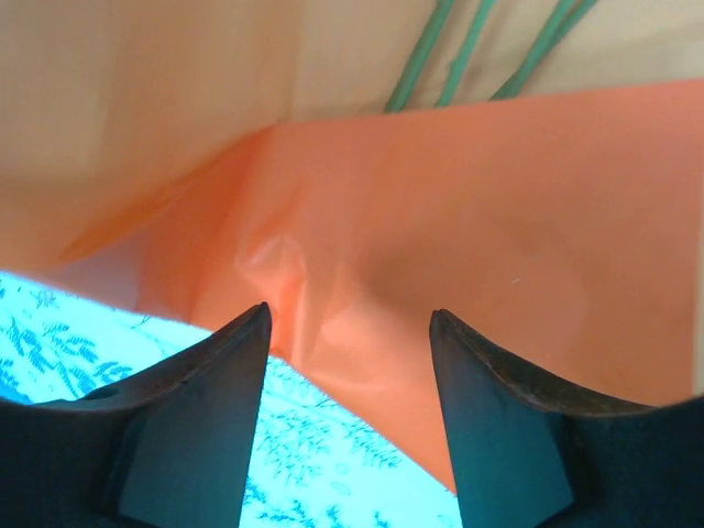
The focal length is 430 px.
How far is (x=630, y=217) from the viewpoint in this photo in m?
0.186

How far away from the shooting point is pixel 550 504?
0.207 feet

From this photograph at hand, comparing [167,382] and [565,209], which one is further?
[565,209]

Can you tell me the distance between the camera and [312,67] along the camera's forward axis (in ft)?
0.665

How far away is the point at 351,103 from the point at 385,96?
0.053ft

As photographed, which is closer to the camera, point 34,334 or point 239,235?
point 239,235

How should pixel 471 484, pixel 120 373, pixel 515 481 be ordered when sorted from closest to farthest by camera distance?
pixel 515 481 → pixel 471 484 → pixel 120 373

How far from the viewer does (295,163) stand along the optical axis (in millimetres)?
201

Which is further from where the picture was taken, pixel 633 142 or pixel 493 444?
pixel 633 142

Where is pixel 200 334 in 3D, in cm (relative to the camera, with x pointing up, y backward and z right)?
(-3.8, -22.8, -8.1)

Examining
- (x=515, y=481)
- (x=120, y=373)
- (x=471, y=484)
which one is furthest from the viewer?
(x=120, y=373)

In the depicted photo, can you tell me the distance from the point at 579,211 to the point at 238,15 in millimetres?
182

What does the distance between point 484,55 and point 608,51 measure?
0.170 ft

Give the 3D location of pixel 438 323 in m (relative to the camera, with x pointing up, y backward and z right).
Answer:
(-0.019, -0.135, 0.026)

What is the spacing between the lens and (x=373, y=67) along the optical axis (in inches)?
7.83

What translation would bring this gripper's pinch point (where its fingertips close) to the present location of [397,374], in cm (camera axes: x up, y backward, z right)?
(-3.2, -4.9, 2.2)

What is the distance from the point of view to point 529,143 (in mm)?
187

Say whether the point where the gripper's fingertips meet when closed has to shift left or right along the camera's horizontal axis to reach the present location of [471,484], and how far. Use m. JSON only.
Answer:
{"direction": "right", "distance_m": 0.028}

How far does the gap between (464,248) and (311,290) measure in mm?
72

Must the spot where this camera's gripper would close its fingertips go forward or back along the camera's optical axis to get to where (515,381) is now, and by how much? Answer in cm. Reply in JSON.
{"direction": "back", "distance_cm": 6.5}

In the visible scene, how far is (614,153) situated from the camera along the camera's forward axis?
18.4cm

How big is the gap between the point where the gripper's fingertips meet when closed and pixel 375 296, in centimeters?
4.8

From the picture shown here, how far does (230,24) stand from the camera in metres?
0.206

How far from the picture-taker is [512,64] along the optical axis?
0.623 ft

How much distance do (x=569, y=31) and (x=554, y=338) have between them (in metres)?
0.133

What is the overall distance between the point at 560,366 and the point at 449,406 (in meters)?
0.095

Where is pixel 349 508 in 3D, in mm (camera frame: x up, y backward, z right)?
(-131, -228, -3)
